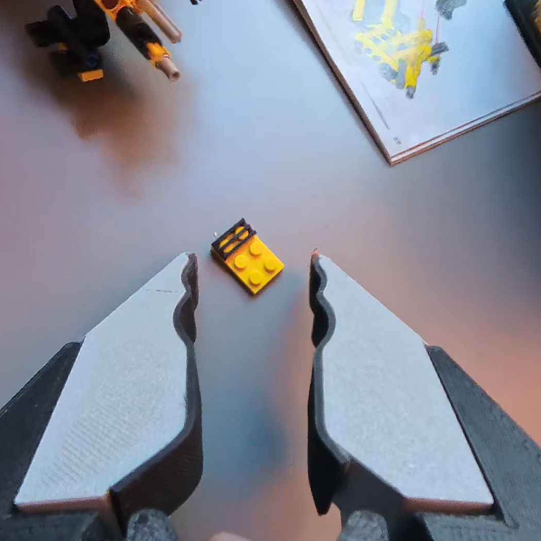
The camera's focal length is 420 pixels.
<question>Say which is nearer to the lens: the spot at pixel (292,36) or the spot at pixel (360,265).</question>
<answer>the spot at pixel (360,265)</answer>
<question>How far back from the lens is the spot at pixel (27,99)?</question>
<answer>roughly 16.0 centimetres</answer>
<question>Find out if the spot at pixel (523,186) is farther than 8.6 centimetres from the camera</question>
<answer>yep</answer>
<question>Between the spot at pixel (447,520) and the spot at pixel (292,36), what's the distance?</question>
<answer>roughly 19.7 centimetres</answer>
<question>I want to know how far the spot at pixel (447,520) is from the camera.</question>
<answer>roughly 5.9 centimetres</answer>
